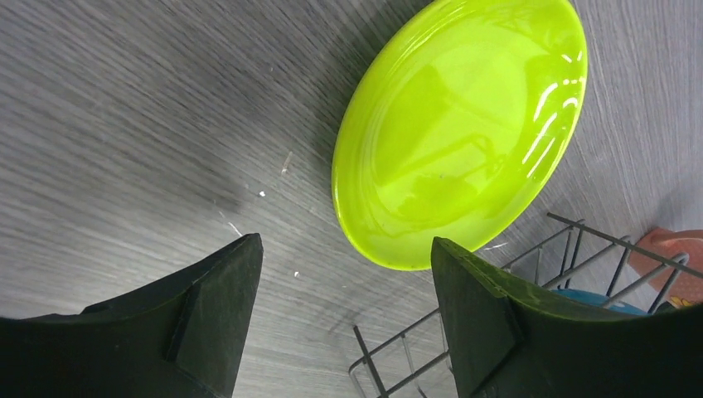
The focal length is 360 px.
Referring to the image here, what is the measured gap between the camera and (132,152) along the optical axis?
0.13 m

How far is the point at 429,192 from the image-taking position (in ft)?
0.65

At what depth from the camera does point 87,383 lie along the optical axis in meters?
0.06

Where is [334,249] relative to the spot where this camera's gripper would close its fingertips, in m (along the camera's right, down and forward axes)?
(-0.006, 0.009, 0.048)

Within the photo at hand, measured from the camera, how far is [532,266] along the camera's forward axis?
312 mm

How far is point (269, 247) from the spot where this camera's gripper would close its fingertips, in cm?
4.6

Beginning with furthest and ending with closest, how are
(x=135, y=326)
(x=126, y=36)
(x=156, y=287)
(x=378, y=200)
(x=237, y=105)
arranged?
(x=378, y=200) → (x=237, y=105) → (x=126, y=36) → (x=156, y=287) → (x=135, y=326)

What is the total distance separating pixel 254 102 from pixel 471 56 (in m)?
0.10

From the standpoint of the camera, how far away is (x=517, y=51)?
172 millimetres

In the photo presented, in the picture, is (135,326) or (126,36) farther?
(126,36)

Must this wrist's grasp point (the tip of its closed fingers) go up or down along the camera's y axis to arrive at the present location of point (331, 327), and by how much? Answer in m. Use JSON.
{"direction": "down", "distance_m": 0.065}

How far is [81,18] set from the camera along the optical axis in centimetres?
10.3

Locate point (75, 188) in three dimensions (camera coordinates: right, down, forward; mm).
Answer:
(-97, -4, 125)

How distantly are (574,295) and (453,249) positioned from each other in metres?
0.21

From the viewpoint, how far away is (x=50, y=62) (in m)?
0.10

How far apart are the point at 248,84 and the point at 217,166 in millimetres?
35

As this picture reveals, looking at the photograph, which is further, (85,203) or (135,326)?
(85,203)

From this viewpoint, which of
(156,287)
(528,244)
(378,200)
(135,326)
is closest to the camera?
(135,326)

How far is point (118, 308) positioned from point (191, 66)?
84 millimetres

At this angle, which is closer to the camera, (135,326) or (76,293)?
(135,326)

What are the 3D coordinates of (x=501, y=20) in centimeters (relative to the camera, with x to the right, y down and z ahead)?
(6.7, -8.0, 15.8)

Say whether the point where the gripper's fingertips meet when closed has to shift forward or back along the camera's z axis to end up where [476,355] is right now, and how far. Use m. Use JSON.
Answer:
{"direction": "back", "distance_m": 0.052}

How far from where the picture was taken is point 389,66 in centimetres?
13.9

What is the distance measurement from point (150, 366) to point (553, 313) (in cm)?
7.9

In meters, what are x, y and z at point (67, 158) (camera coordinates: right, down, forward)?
(-0.096, -0.014, 0.120)

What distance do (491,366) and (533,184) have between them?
0.527 feet

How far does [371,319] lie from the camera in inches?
9.73
